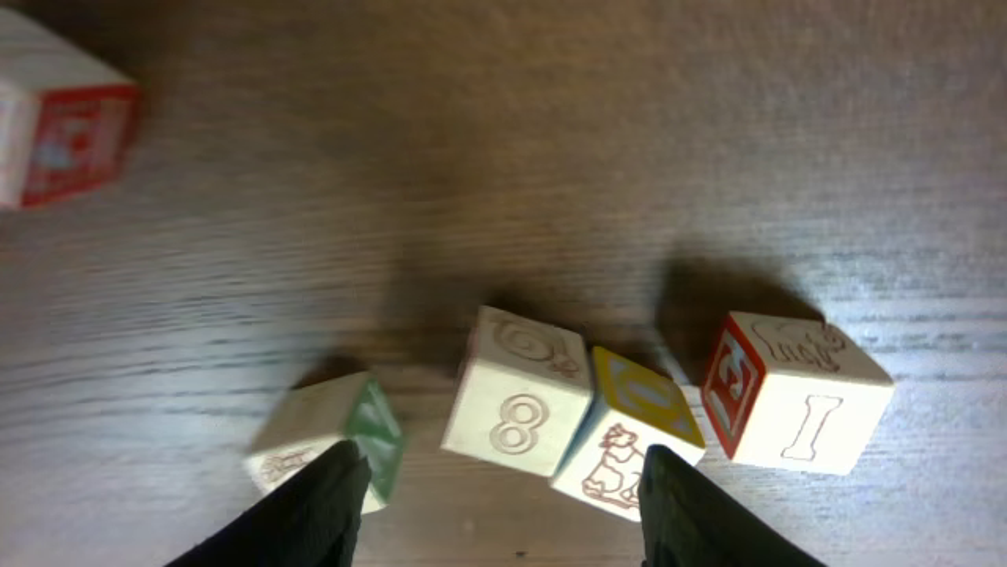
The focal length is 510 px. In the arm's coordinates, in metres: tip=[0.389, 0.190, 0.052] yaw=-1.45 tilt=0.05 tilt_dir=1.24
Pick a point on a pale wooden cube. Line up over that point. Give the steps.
Pale wooden cube: at (523, 400)
Going straight down, the gripper lands at: (504, 378)
Offset right in the image ~ 0.004 m
Offset up in the image ~ -0.006 m
Image right, in the arm's axes = (cos(yaw), sin(yaw)) = (cos(-1.45), sin(-1.45)) = (0.121, -0.993)
Image up, in the arm's axes = (-sin(yaw), cos(yaw)) = (0.993, 0.121)
Move = offset right * image right + offset up * image up = 0.004 * (0.121, -0.993) + (-0.006) * (0.993, 0.121) = (-0.005, -0.005) m
Goal = tip + move = (0.389, 0.190) + (-0.005, -0.005) = (0.384, 0.185) m
Distance to move = sqrt((-0.005)**2 + (-0.005)**2) = 0.007 m
Lined up already (within 0.02 m)? 0.007 < 0.02, so yes
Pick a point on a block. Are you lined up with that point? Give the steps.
Block: at (798, 391)
Going straight down, the gripper lands at: (504, 378)
Offset right in the image ~ 0.069 m
Offset up in the image ~ -0.001 m
Image right, in the arm's axes = (cos(yaw), sin(yaw)) = (cos(-1.45), sin(-1.45)) = (0.121, -0.993)
Image up, in the arm's axes = (-sin(yaw), cos(yaw)) = (0.993, 0.121)
Move = offset right * image right + offset up * image up = 0.069 * (0.121, -0.993) + (-0.001) * (0.993, 0.121) = (0.007, -0.069) m
Goal = tip + move = (0.389, 0.190) + (0.007, -0.069) = (0.396, 0.121) m
Distance to move = sqrt(0.007**2 + (-0.069)**2) = 0.069 m
Lined up (within 0.02 m)? 0.069 >= 0.02, so no
